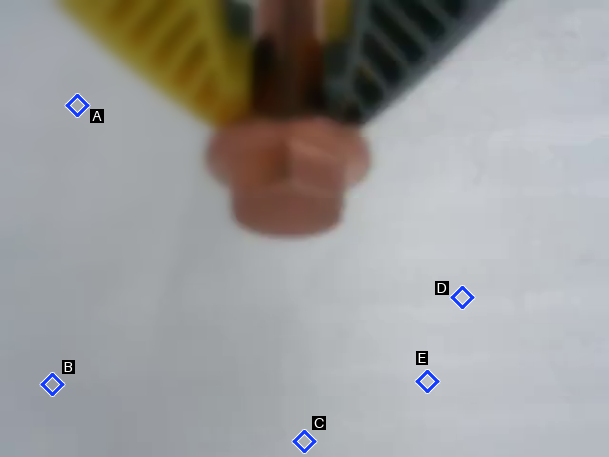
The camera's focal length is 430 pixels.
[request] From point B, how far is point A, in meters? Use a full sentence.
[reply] Point B and point A sit about 0.134 m from each other.
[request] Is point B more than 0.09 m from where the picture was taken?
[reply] yes
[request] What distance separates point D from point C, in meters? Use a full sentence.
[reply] As the crow flies, point D to point C is 0.102 m.
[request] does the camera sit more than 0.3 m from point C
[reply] no
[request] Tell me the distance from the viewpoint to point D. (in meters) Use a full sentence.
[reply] Judging by eye, point D is 0.214 m from the camera.
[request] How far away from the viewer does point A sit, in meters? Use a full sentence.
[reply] Along the camera's viewing axis, point A is 0.215 m out.
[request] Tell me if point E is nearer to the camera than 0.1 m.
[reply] no
